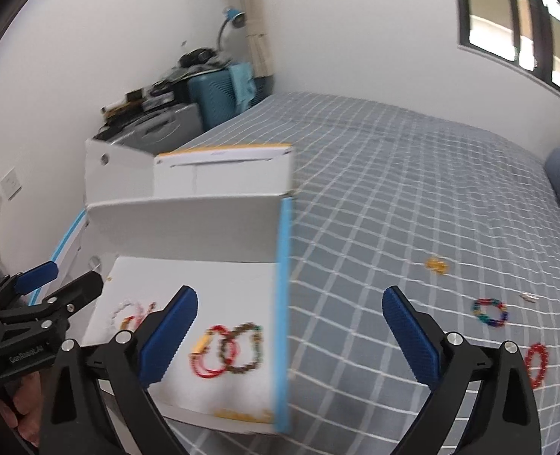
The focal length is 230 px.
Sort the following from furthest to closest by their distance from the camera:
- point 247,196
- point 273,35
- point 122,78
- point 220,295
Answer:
point 273,35, point 122,78, point 220,295, point 247,196

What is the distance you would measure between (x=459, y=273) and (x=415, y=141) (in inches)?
23.47

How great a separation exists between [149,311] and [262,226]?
209 mm

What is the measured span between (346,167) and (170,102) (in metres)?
0.790

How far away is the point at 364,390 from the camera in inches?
7.59

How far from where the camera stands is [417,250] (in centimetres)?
33.9

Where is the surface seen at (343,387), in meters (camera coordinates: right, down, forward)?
(0.066, 0.173, 0.200)

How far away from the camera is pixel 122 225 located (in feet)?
1.006

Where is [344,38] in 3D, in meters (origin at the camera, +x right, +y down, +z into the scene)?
(0.296, -0.914, 0.808)

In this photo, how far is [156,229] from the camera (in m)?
0.307

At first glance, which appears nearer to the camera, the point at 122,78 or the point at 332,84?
the point at 122,78

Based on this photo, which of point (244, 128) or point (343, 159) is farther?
point (244, 128)

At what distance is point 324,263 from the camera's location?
1.092ft

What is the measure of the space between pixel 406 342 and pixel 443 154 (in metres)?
0.812

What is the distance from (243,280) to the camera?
12.60 inches

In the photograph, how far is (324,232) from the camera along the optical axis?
1.258 ft

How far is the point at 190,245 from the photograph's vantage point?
325mm

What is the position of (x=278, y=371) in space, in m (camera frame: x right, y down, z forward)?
(-0.002, 0.093, 0.128)

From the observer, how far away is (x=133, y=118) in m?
0.729

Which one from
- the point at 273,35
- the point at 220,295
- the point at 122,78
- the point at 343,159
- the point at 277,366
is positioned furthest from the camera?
the point at 273,35

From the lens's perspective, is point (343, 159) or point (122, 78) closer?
point (343, 159)

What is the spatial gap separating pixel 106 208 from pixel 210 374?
11.03 inches

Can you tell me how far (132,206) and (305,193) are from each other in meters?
0.340
